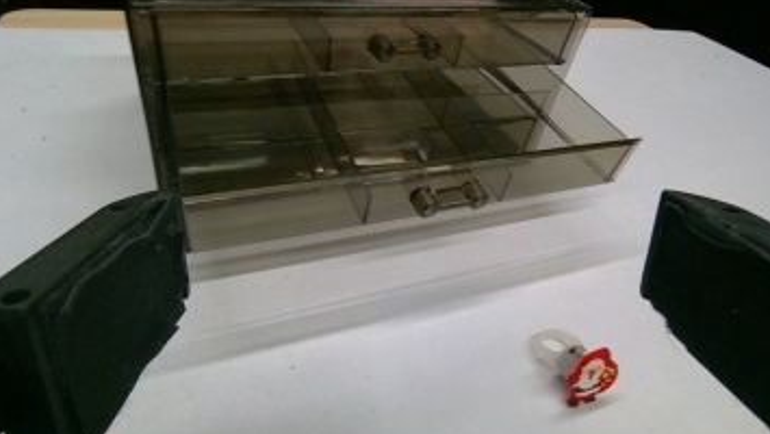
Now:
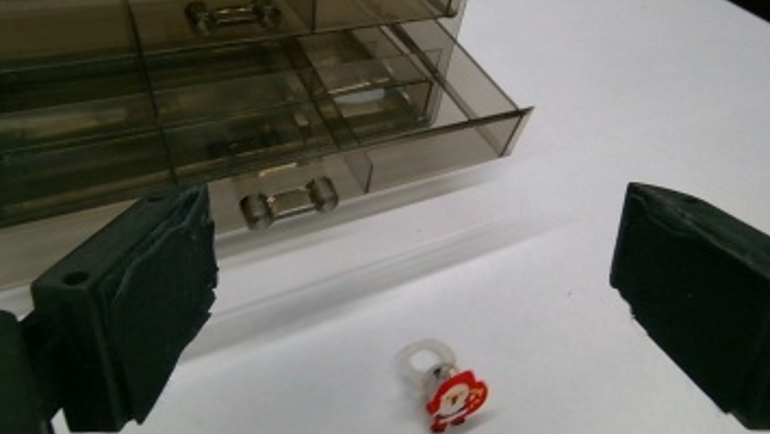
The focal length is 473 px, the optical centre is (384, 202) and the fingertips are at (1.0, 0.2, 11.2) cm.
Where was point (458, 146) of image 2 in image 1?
[576, 167]
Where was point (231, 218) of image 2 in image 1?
[396, 207]
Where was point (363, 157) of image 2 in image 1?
[502, 166]
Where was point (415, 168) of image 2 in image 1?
[534, 185]
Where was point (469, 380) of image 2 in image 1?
[606, 357]
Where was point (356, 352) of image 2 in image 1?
[492, 335]
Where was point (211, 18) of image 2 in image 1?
[391, 46]
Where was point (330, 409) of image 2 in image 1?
[477, 379]
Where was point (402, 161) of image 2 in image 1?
[526, 177]
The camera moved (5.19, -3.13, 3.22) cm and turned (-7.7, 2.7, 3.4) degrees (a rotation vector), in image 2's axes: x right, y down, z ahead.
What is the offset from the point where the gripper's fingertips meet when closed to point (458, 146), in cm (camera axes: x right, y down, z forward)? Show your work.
In image 1: (576, 167)
Lens distortion: small
Without the rotation = (576, 167) rotated by (7.7, -2.7, -3.4) degrees = (550, 92)
Parallax in x = 550 - 458 = 92 px
Pixels from centre = 550 - 384 = 166 px
Depth = (focal length * move right - pixels from centre * move ahead) / parallax = (473 * 5.19 - 166 * 3.22) / 92 = (2454.87 - 534.52) / 92 = 1920.35 / 92 = 20.9 cm
Right of the camera = (x - centre x) * depth / focal length = (458 - 384) * 20.9 / 473 = 3.3 cm
Down from the camera = (y - centre y) * depth / focal length = (146 - 202) * 20.9 / 473 = -2.5 cm
Offset = (right, down, depth) - fingertips = (3.3, -2.5, 20.9) - (1.0, 0.2, 11.2) = (2.3, -2.7, 9.7) cm
Between the fingers? no
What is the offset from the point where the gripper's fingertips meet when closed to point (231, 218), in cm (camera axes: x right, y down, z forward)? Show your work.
In image 1: (396, 207)
Lens distortion: small
Without the rotation = (396, 207) rotated by (7.7, -2.7, -3.4) degrees = (372, 143)
Parallax in x = 372 - 231 = 141 px
Pixels from centre = 372 - 384 = -12 px
Depth = (focal length * move right - pixels from centre * move ahead) / parallax = (473 * 5.19 - (-12) * 3.22) / 141 = (2454.87 - (-38.64)) / 141 = 2493.51 / 141 = 17.7 cm
Right of the camera = (x - centre x) * depth / focal length = (231 - 384) * 17.7 / 473 = -5.7 cm
Down from the camera = (y - centre y) * depth / focal length = (218 - 202) * 17.7 / 473 = 0.6 cm
Offset = (right, down, depth) - fingertips = (-5.7, 0.6, 17.7) - (1.0, 0.2, 11.2) = (-6.7, 0.4, 6.5) cm
Between the fingers? no
